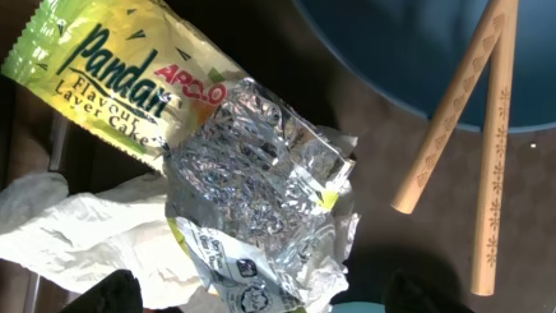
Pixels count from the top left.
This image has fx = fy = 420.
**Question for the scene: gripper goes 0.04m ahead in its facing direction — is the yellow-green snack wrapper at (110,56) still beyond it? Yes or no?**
Yes

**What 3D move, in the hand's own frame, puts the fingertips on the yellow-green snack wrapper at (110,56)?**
Left: 5.2cm; up: 3.6cm; forward: 7.4cm

